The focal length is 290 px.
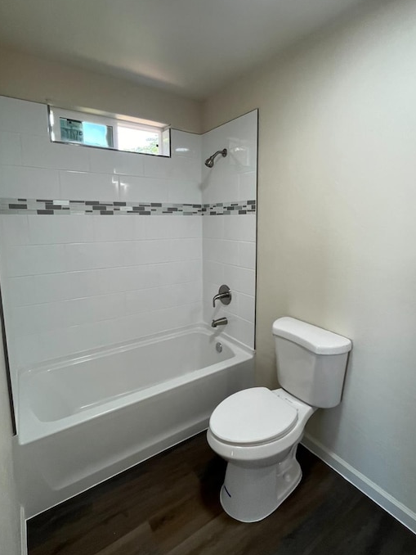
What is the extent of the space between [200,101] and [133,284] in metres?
1.57

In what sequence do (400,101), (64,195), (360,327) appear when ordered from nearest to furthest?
(400,101)
(360,327)
(64,195)

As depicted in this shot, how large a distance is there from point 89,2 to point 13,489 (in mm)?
2039

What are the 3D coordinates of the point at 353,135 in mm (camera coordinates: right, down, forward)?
(699, -682, 1309)

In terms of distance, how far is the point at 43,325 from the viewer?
1.93 meters

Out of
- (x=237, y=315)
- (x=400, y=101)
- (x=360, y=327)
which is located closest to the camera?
(x=400, y=101)

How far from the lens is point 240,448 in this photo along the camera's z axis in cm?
128

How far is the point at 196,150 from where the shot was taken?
2.33 meters

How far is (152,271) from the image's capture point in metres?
2.31

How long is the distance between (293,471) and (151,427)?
807 mm

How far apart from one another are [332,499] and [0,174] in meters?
2.51

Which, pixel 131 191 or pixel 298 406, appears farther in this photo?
pixel 131 191

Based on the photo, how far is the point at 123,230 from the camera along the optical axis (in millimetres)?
2124

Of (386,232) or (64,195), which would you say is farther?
(64,195)

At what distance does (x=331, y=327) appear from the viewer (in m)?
1.55

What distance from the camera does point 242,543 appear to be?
132 centimetres

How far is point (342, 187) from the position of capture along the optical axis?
139 centimetres

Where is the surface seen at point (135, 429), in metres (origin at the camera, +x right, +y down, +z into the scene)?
(-0.40, 0.83, 1.67)

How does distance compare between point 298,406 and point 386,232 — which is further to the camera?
point 298,406

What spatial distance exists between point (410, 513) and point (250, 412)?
0.82 m

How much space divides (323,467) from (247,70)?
2447mm

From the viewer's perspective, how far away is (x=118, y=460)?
65.6 inches

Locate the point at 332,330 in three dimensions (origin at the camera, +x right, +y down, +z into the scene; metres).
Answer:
(0.67, 0.28, 1.55)
